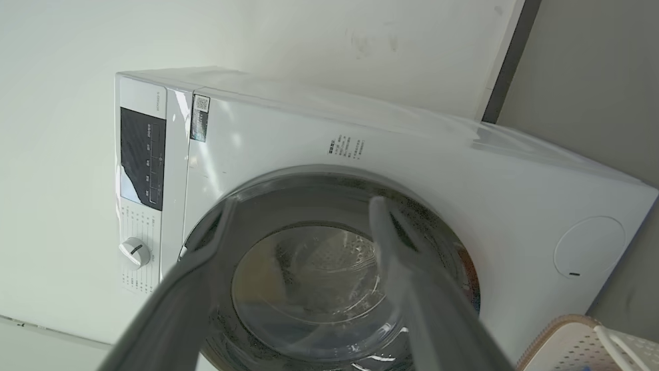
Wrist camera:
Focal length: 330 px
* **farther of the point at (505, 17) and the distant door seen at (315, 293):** point at (505, 17)
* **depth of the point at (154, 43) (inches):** 38.1
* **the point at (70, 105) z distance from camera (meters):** 1.028
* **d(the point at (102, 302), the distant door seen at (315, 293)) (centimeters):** 122.9
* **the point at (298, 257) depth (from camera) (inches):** 23.0
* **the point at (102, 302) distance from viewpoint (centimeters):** 132.9
